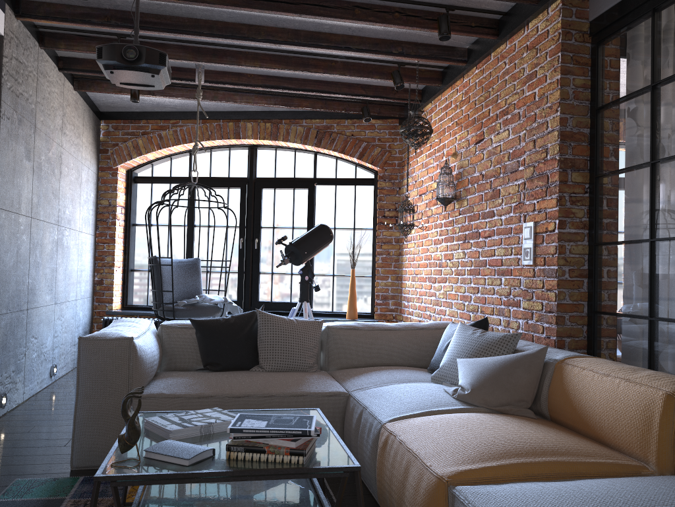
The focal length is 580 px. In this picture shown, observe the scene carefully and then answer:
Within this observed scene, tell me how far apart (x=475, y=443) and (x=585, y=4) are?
2599 millimetres

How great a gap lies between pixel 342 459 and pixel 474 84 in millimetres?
3371

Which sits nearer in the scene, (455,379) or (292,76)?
(455,379)

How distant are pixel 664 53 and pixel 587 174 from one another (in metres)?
0.73

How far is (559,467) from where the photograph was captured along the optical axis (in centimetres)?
192

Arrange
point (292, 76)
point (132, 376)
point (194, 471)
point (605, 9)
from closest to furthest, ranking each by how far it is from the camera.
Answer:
point (194, 471) → point (132, 376) → point (605, 9) → point (292, 76)

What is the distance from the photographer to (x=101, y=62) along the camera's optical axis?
348 cm

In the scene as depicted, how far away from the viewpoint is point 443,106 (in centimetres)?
501

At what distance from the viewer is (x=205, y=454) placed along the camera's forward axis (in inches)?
70.7

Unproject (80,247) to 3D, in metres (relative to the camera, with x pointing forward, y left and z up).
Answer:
(5.77, 2.54, 0.10)

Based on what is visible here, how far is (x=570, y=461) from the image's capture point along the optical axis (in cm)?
195

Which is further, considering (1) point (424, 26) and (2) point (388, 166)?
(2) point (388, 166)

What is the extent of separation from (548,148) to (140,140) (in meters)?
4.61

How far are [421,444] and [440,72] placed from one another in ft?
11.9

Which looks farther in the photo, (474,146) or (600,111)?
(474,146)

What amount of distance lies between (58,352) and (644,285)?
15.1 ft

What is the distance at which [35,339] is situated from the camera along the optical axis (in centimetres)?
447

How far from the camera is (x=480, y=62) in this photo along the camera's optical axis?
4.30 meters

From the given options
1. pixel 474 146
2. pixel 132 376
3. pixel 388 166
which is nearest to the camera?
pixel 132 376

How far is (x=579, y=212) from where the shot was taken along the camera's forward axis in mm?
3272

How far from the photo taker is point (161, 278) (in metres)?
4.69

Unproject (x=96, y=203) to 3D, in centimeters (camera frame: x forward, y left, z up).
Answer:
(646, 266, 59)

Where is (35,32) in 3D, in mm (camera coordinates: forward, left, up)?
(4237, 2186, 1631)
